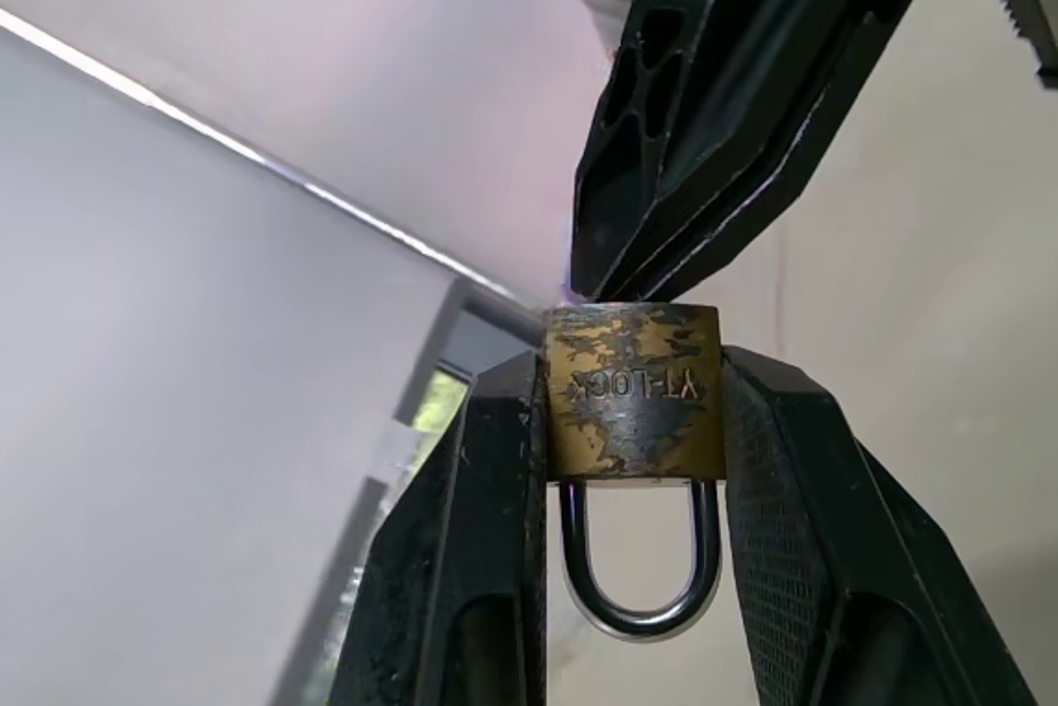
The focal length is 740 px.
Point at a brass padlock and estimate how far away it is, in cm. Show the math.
Pixel: (632, 369)
Opposite edges: (633, 304), (639, 640)
Size in the image = sqrt((639 - 633)^2 + (640 - 304)^2) = 336 px
Physical size: about 4.5 cm
Distance = focal length * physical size / size in the image = 740 * 4.5 / 336 = 9.9 cm
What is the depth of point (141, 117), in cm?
96.9
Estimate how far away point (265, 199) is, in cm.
101.5
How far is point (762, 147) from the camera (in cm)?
9.4
